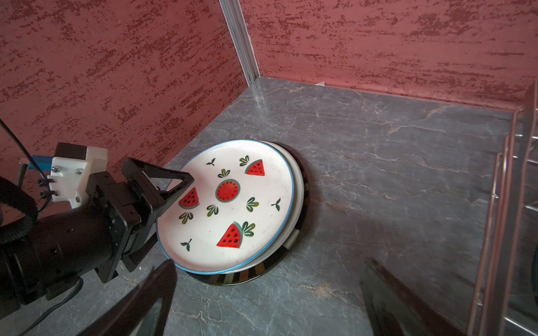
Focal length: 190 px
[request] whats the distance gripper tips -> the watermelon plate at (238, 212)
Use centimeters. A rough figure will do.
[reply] My estimate: 18 centimeters.
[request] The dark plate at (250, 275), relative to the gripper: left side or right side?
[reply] My answer: left.
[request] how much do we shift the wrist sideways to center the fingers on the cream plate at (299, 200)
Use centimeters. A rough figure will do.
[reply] Roughly 5 centimeters to the right for the cream plate at (299, 200).
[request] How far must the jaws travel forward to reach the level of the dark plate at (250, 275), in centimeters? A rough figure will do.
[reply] Looks like 8 centimeters.
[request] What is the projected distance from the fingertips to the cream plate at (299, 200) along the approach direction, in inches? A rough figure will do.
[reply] 6 inches.
